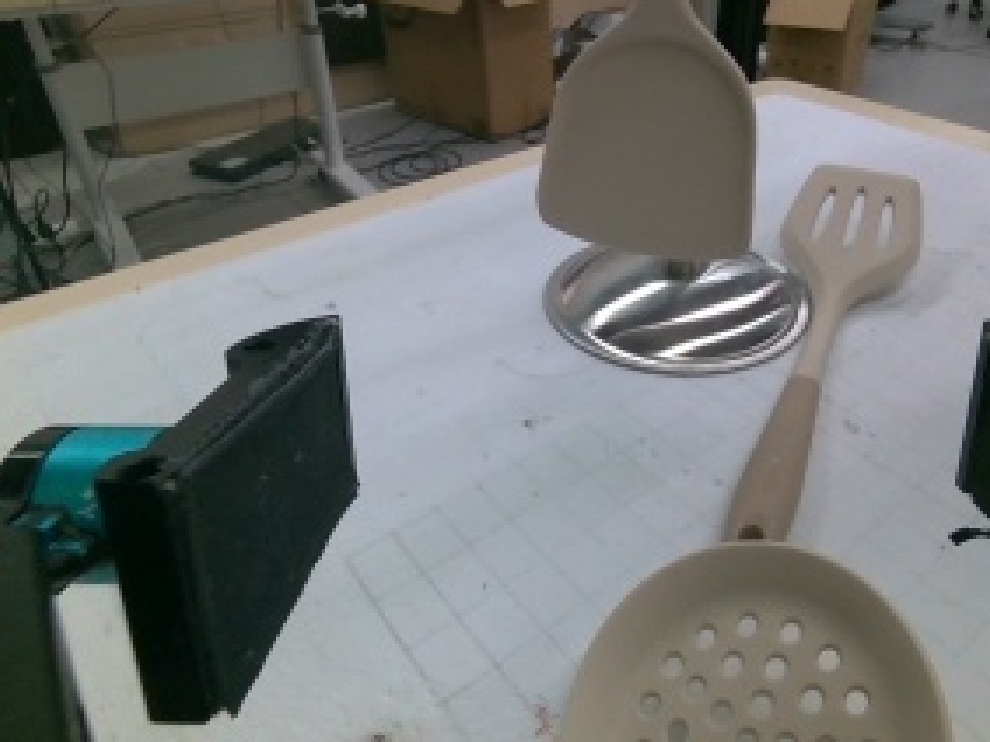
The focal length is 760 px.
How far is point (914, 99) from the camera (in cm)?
272.3
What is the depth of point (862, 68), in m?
2.839
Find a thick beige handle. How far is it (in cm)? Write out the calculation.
Position in the image: (767, 491)
Edges: (752, 453), (806, 467)
Size in pixels = sqrt((806 - 752)^2 + (467 - 453)^2) = 56 px
True size: about 2.2 cm
Depth = focal length * true size / size in pixels = 760 * 2.2 / 56 = 29.9 cm
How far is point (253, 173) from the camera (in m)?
2.228
